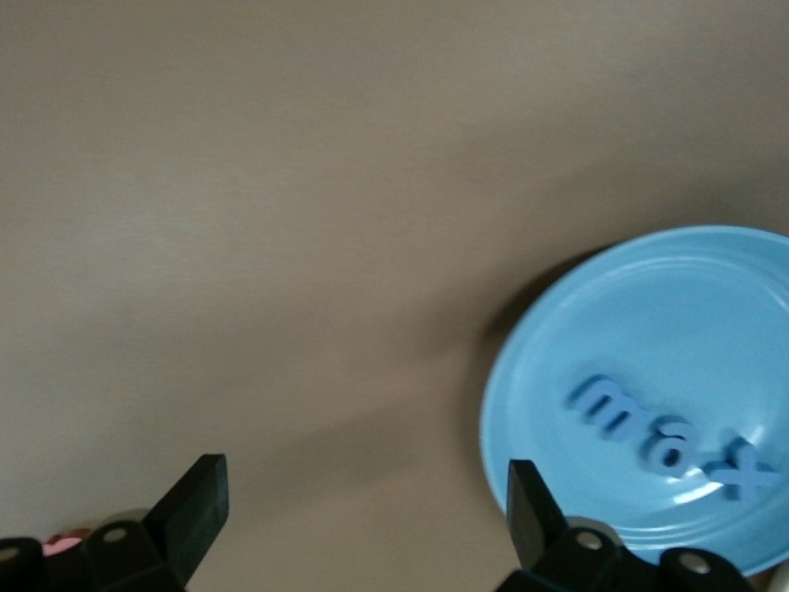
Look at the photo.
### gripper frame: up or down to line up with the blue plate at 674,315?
Up

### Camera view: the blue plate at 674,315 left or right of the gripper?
Right

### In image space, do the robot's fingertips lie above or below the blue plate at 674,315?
Below

